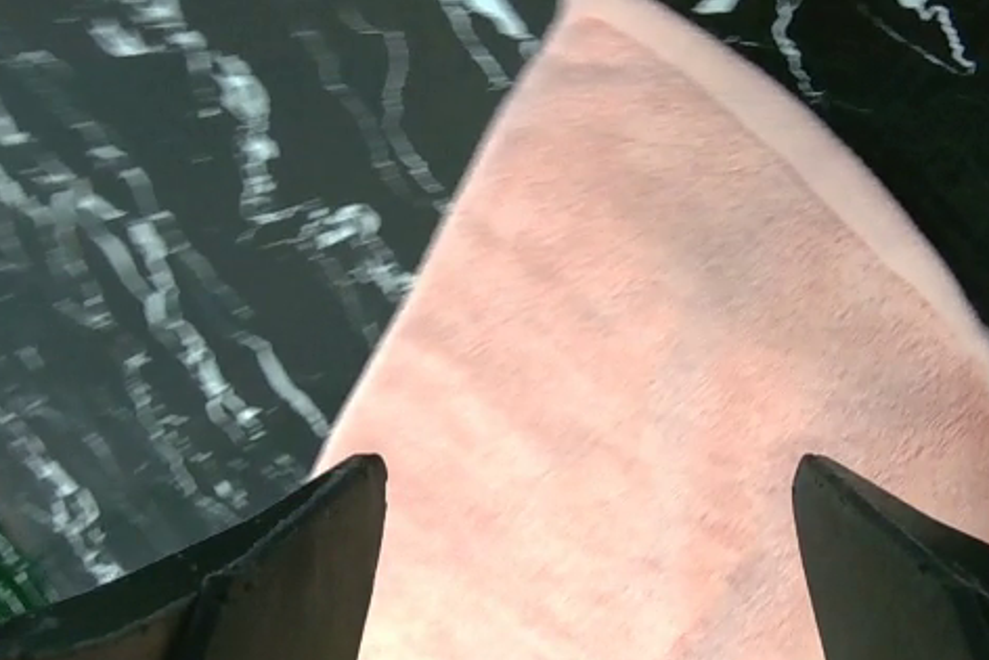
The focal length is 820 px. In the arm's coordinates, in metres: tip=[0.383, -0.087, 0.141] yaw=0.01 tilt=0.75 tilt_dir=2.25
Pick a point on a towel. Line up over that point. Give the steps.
Towel: at (675, 298)
Where the gripper would land: (784, 333)
Offset right in the picture ~ -0.035 m
Offset up in the picture ~ 0.007 m
Picture right, in the arm's axes = (cos(yaw), sin(yaw)) = (cos(0.01), sin(0.01)) = (1.000, 0.010)
Picture up, in the arm's axes = (-sin(yaw), cos(yaw)) = (-0.010, 1.000)
Move = offset right * picture right + offset up * picture up = -0.035 * (1.000, 0.010) + 0.007 * (-0.010, 1.000) = (-0.035, 0.007) m
New position = tip + move = (0.383, -0.087) + (-0.035, 0.007) = (0.348, -0.080) m
Length of the move = sqrt((-0.035)**2 + 0.007**2) = 0.036 m
Already lined up (within 0.02 m)? 0.036 >= 0.02, so no
